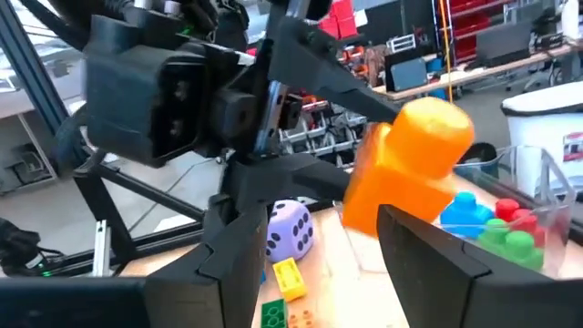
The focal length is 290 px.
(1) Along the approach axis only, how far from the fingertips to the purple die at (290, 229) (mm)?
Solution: 298mm
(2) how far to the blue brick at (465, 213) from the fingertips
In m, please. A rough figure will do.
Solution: 0.37m
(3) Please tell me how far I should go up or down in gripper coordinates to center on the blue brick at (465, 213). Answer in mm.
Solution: 147mm down
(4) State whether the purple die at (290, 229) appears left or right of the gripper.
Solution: Left
